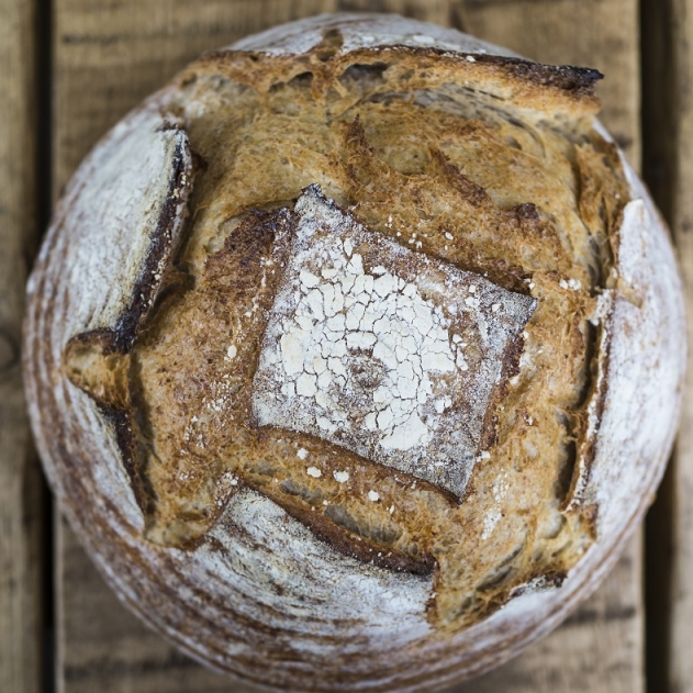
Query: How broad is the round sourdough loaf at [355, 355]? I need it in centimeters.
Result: ~22.5 centimeters
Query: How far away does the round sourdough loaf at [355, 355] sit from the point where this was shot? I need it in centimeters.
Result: ~37.8 centimeters
